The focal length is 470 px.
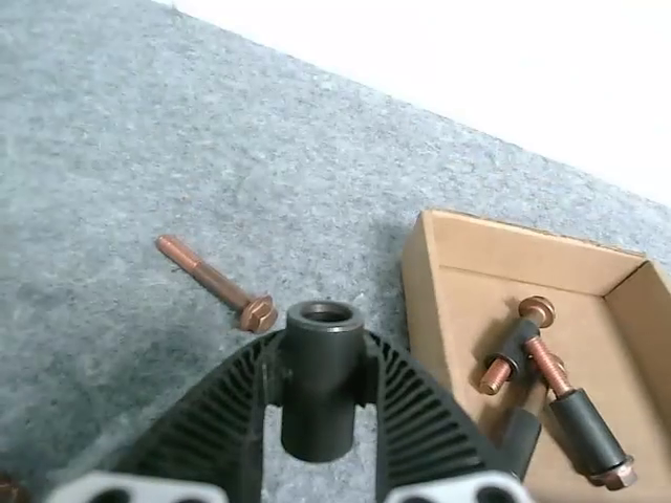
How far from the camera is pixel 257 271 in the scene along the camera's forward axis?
24.8cm

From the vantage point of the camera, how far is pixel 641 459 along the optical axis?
23.5cm

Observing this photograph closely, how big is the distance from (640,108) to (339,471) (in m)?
0.380

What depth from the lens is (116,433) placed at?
0.581 feet

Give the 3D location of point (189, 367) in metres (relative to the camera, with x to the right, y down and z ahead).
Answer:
(-0.068, 0.049, 0.203)

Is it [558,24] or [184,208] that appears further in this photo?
[558,24]

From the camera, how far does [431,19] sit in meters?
0.386

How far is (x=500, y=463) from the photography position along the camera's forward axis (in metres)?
0.081

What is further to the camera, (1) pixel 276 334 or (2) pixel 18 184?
(2) pixel 18 184

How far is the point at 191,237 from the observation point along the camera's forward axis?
0.252 metres

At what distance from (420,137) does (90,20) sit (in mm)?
279

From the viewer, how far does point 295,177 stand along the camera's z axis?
312mm

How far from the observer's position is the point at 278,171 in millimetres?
311

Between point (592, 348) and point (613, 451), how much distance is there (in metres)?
0.078

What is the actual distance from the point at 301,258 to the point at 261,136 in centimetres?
11.4

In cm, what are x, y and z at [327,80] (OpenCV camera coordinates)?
(-1.8, -15.1, 41.6)

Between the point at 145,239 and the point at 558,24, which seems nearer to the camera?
the point at 145,239

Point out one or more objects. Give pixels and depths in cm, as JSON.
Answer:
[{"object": "black sleeve", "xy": [318, 405], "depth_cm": 11.6}]
